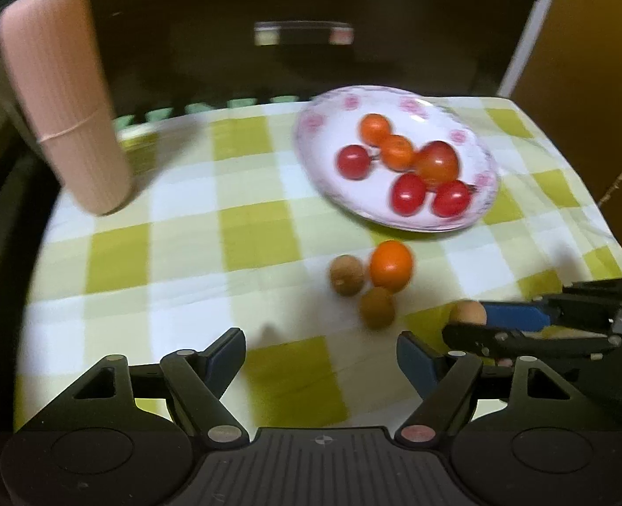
At what distance from the camera does the green-and-white checked tablecloth at (184,245) appear in inches? Answer in JSON.
=> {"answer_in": 8.9}
which one closer to camera, the white floral-rimmed plate at (478,149) or the loose orange fruit at (391,265)? Answer in JSON.
=> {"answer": "loose orange fruit"}
Is point (265,422) at less than 10in from the camera? Answer in JSON.
=> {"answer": true}
Give me the range from the camera to point (121,336). [inches] Answer in JSON.
=> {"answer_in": 7.3}
Can you tell how far point (445,239) is from the camera in inches? Answer in JSON.
=> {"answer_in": 9.9}
What's farther from the viewpoint: point (180,344) or point (187,116)? Answer in JSON.
=> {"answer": "point (187,116)"}
